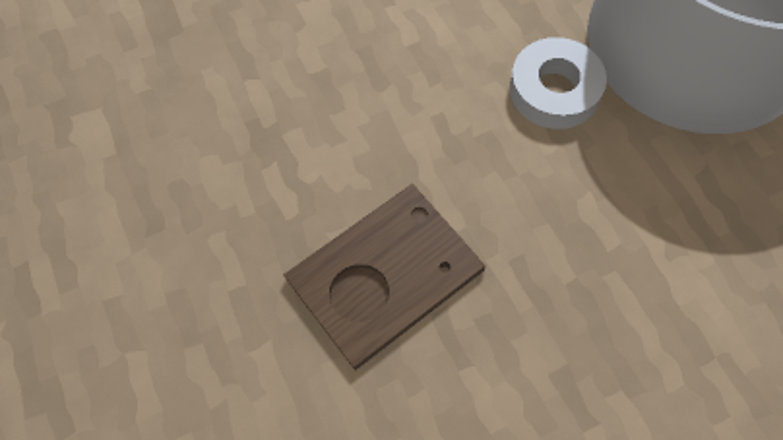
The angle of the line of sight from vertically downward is 24 degrees.
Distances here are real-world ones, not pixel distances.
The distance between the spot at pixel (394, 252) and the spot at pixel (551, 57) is 20 cm.
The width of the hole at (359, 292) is 4 cm.
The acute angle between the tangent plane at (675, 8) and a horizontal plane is 90 degrees.
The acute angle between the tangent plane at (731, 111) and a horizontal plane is 89 degrees.
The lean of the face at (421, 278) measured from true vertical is 90 degrees.
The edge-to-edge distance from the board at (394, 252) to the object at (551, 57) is 11 cm.
